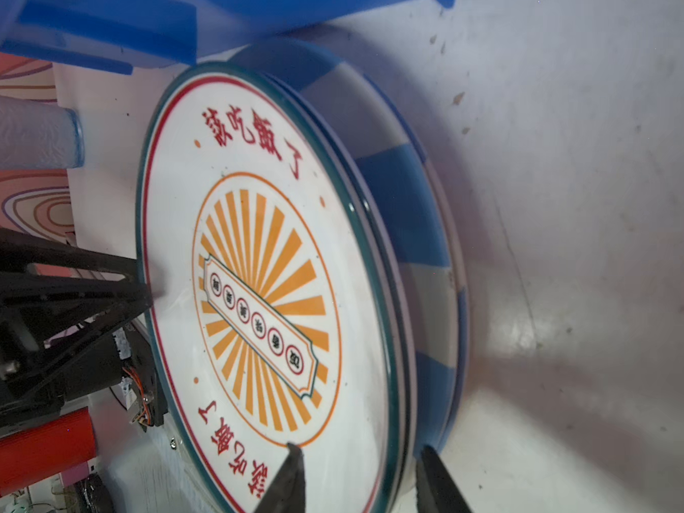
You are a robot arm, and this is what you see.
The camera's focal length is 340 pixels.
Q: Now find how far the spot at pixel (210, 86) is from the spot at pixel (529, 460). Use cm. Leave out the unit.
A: 16.7
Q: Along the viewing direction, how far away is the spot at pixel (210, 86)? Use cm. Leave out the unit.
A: 13.6
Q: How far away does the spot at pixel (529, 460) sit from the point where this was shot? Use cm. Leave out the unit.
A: 10.3
